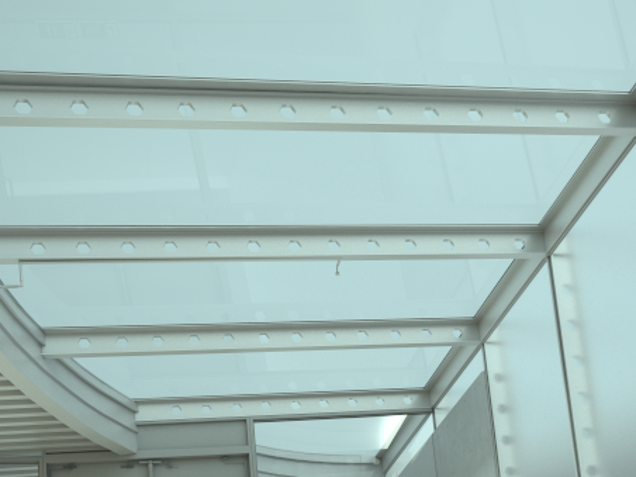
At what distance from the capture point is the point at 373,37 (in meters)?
7.50

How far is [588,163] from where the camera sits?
29.5 feet

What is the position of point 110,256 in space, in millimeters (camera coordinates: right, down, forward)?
(-1451, 160, 8976)

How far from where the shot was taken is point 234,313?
1055 cm

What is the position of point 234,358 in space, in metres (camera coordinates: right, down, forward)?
(-0.79, 1.09, 11.42)

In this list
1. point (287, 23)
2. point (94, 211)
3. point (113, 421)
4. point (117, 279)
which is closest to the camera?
point (287, 23)

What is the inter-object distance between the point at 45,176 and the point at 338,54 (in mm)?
2129

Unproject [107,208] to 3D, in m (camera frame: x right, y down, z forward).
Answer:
(-1.42, -0.16, 8.82)

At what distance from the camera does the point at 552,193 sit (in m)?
9.35

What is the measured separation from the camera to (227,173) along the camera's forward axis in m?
8.60

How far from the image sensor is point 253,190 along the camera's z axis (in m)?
8.82

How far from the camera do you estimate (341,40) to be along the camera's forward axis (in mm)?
7492

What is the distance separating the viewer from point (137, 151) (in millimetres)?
8237

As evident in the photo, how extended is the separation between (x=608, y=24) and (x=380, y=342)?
13.7 ft

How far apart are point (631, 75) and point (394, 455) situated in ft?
17.8

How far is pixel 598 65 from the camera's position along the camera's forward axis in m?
7.98

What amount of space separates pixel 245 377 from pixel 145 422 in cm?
109

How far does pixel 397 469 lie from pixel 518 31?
5.83 m

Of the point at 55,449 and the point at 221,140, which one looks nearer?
the point at 221,140

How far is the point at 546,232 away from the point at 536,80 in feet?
6.47

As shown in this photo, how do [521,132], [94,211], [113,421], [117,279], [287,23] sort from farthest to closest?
1. [113,421]
2. [117,279]
3. [94,211]
4. [521,132]
5. [287,23]

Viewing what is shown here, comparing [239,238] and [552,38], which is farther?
[239,238]

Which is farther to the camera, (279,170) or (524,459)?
(524,459)
